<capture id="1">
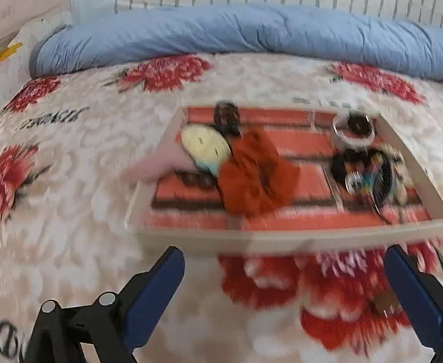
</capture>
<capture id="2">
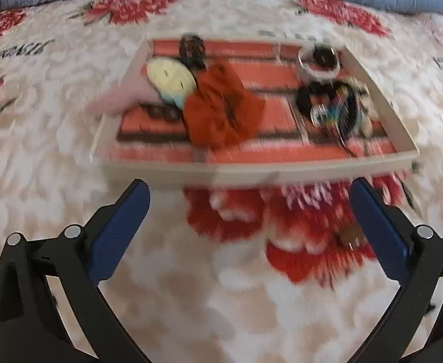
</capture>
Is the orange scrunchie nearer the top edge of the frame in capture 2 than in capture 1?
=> yes
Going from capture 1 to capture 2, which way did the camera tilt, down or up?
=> down
